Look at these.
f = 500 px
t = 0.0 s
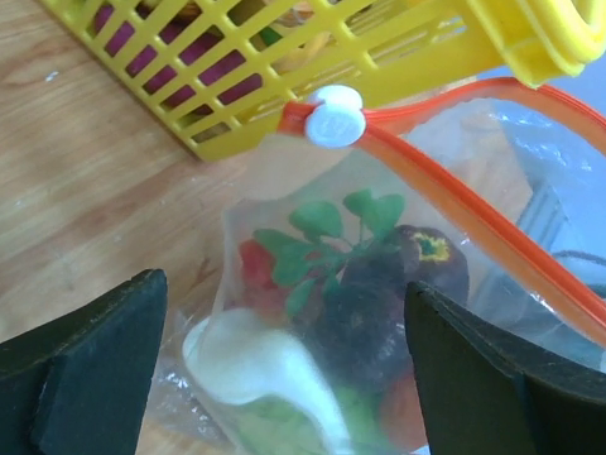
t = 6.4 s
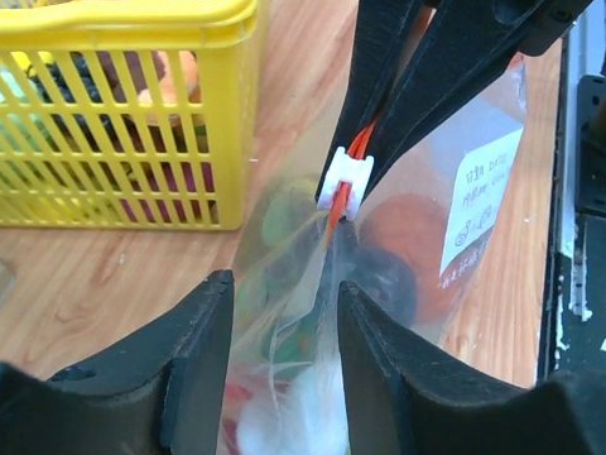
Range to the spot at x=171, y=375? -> It's roughly 7.6 cm from the lens.
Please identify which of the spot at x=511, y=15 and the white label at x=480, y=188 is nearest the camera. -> The spot at x=511, y=15 is in front.
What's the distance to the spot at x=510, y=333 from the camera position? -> Depth: 39.2 cm.
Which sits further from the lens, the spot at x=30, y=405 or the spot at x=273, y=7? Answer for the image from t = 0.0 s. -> The more distant is the spot at x=273, y=7.
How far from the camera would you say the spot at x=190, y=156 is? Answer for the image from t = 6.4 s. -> Around 34.5 cm.
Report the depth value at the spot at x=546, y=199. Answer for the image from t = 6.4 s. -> About 47.0 cm.
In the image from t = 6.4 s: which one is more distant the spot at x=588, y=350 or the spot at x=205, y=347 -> That would be the spot at x=588, y=350.
